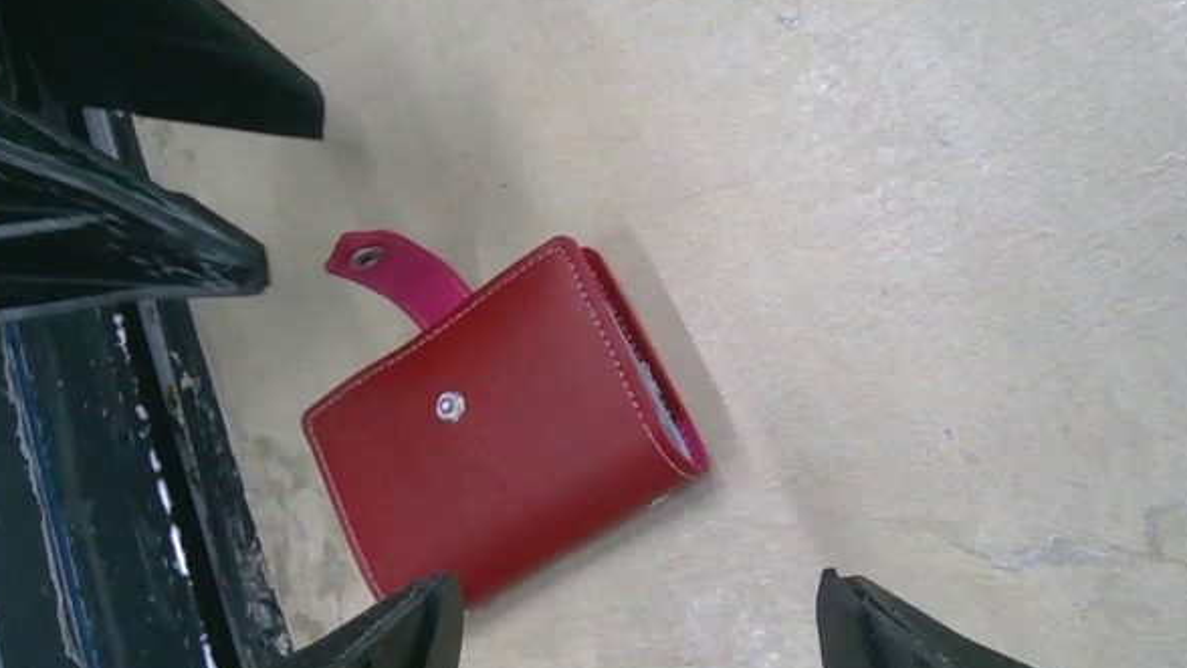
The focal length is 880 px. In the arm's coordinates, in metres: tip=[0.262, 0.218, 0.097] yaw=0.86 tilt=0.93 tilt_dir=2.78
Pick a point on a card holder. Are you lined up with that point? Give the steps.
Card holder: pixel (501, 440)
Where the gripper would land if lowered straight down: (785, 517)
Gap right in the picture ≈ -0.070 m
Gap up in the picture ≈ 0.020 m
Picture right, in the arm's axes = (cos(yaw), sin(yaw)) = (cos(0.86), sin(0.86)) = (0.652, 0.758)
Picture up, in the arm's axes = (-sin(yaw), cos(yaw)) = (-0.758, 0.652)
Move = gap right × picture right + gap up × picture up = -0.070 × (0.652, 0.758) + 0.020 × (-0.758, 0.652) = (-0.061, -0.040) m
New position = tip + move = (0.262, 0.218) + (-0.061, -0.040) = (0.201, 0.178) m
Distance to move = √((-0.061)² + (-0.040)²) = 0.073 m
Lined up (within 0.02 m)? 0.073 ≥ 0.02, so no
